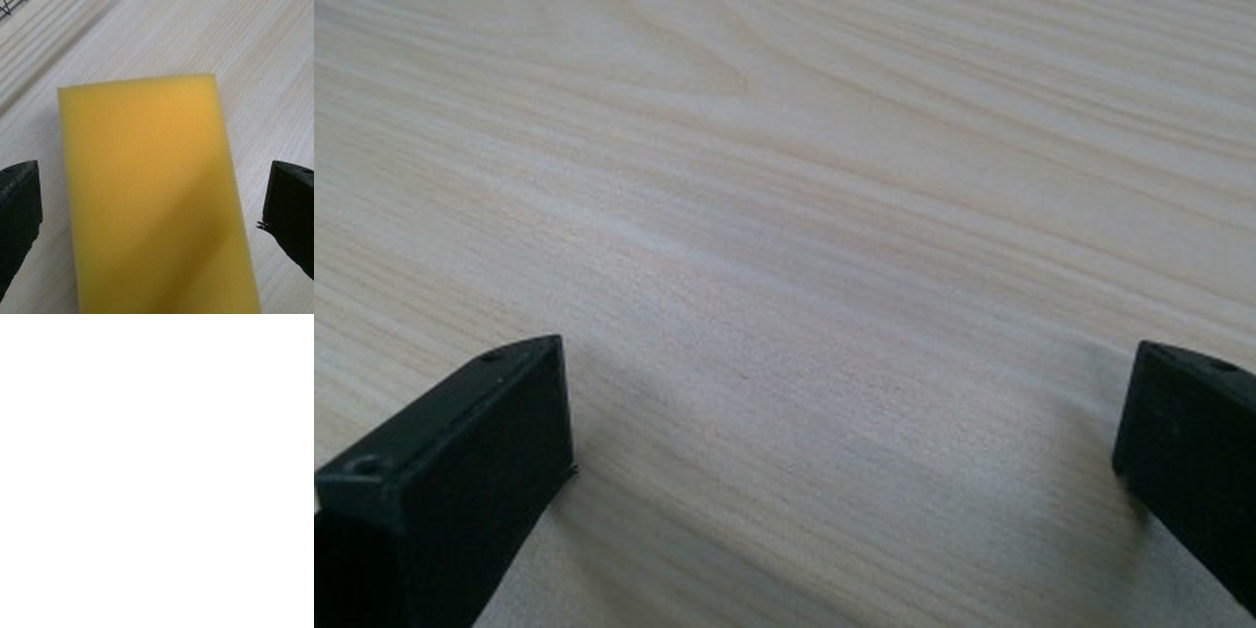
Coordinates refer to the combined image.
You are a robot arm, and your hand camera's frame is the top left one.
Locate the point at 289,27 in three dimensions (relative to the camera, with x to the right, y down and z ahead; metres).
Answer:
(0.082, -0.081, 0.184)

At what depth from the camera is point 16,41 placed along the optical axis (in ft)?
0.483

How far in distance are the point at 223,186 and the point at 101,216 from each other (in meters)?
0.051

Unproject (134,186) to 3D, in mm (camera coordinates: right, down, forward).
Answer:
(-9, 12, 113)

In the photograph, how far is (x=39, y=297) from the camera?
129 millimetres

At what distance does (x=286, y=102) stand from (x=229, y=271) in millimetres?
108

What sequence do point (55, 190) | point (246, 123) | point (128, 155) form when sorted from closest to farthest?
point (128, 155) < point (55, 190) < point (246, 123)

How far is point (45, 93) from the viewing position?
146mm

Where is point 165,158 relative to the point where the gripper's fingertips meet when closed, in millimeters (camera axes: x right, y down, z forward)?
(5, -7, 3)

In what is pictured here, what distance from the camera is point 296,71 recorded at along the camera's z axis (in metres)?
0.179

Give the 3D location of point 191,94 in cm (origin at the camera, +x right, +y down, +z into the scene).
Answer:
(1.4, -2.7, 12.4)

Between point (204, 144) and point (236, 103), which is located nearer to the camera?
point (204, 144)

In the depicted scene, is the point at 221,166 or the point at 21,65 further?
the point at 21,65

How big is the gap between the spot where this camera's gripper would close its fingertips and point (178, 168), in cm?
1.2

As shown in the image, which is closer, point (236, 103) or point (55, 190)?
point (55, 190)

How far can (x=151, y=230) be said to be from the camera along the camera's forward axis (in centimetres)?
11.1

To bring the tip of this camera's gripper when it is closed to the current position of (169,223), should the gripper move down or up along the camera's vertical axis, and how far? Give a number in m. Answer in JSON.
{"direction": "down", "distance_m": 0.019}

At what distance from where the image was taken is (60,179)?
140mm

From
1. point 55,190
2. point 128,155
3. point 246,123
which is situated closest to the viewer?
point 128,155

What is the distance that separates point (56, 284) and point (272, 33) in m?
0.188

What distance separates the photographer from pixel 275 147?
168mm

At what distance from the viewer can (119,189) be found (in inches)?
4.41

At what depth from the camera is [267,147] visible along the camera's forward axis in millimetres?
167

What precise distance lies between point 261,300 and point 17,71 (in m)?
0.175

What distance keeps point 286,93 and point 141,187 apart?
0.114 meters

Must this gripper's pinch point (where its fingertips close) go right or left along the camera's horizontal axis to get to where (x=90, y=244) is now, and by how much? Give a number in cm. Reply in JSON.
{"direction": "left", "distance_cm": 2.3}
